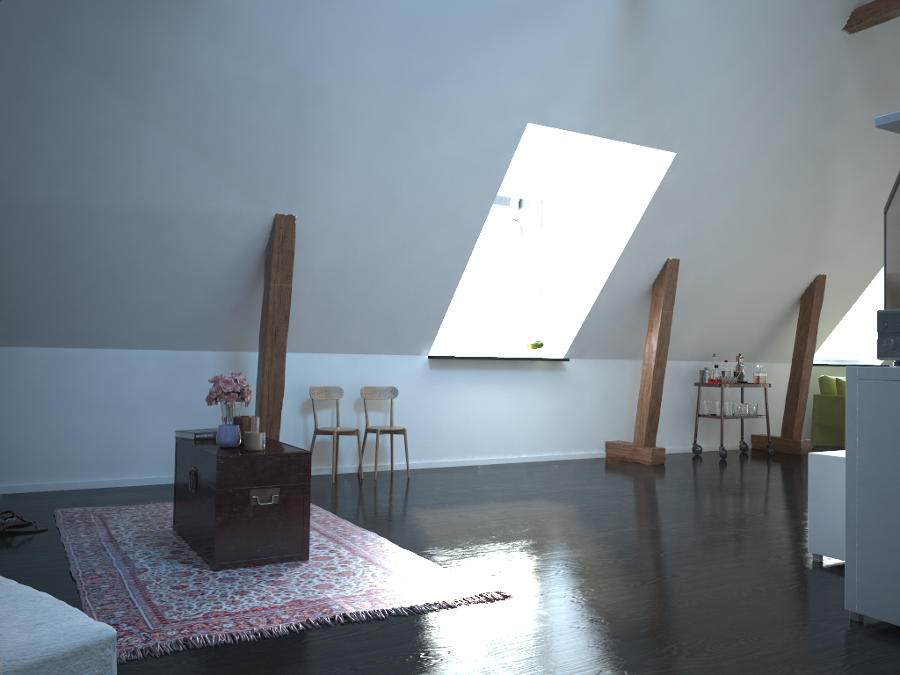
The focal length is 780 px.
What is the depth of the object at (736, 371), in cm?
818.6
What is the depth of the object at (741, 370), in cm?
784.8
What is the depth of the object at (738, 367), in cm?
805.0
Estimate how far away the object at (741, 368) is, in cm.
796.4
